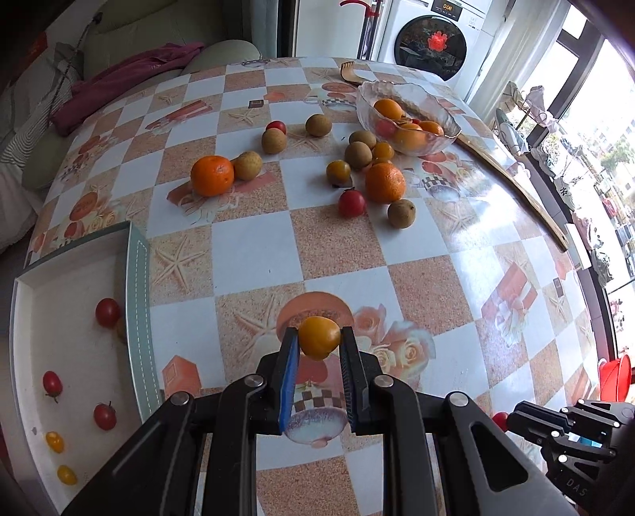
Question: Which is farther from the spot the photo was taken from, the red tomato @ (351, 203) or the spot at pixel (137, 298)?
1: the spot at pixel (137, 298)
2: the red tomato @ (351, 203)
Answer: 2

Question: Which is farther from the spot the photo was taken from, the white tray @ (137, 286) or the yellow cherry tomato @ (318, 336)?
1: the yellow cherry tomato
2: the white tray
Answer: 2

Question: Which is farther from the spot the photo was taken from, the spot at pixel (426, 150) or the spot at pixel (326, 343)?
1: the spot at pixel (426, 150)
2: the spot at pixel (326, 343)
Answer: 1

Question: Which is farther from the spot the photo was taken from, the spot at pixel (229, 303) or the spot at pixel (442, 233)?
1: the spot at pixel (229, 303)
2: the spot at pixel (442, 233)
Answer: 2

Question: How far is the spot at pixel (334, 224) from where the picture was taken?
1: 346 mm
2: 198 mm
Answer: 2

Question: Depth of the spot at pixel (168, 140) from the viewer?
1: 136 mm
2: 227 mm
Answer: 2

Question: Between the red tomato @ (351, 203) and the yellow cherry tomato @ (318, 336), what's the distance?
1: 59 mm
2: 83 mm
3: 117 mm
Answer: 3

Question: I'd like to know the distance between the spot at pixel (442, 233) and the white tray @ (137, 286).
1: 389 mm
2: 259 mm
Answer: 2

